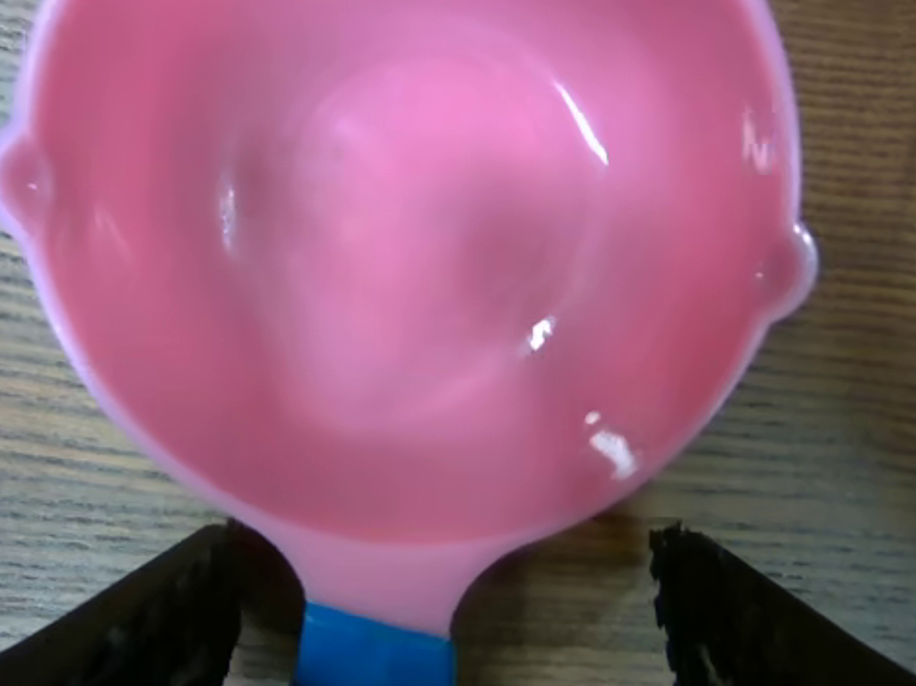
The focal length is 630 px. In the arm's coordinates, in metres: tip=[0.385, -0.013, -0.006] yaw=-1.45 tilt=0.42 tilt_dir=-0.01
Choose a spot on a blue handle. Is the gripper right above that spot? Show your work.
Blue handle: at (374, 646)
Spot straight below the gripper: (456, 563)
Error right in the picture ≈ -0.011 m
Error up in the picture ≈ -0.001 m
Picture right, in the arm's axes = (cos(yaw), sin(yaw)) = (cos(-1.45), sin(-1.45)) = (0.121, -0.993)
Picture up, in the arm's axes = (-sin(yaw), cos(yaw)) = (0.993, 0.121)
Move = error right · picture right + error up · picture up = -0.011 · (0.121, -0.993) + (-0.001) · (0.993, 0.121) = (-0.002, 0.011) m
New position = tip + move = (0.385, -0.013) + (-0.002, 0.011) = (0.383, -0.002) m
Distance to move = √((-0.002)² + 0.011²) = 0.011 m
Lined up (within 0.02 m)? 0.011 < 0.02, so yes
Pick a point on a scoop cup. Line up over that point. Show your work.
Scoop cup: at (405, 263)
Spot straight below the gripper: (456, 563)
Error right in the picture ≈ -0.009 m
Error up in the picture ≈ 0.044 m
Picture right, in the arm's axes = (cos(yaw), sin(yaw)) = (cos(-1.45), sin(-1.45)) = (0.121, -0.993)
Picture up, in the arm's axes = (-sin(yaw), cos(yaw)) = (0.993, 0.121)
Move = error right · picture right + error up · picture up = -0.009 · (0.121, -0.993) + 0.044 · (0.993, 0.121) = (0.043, 0.014) m
New position = tip + move = (0.385, -0.013) + (0.043, 0.014) = (0.428, 0.001) m
Distance to move = √(0.043² + 0.014²) = 0.045 m
Already lined up (within 0.02 m)? 0.045 ≥ 0.02, so no
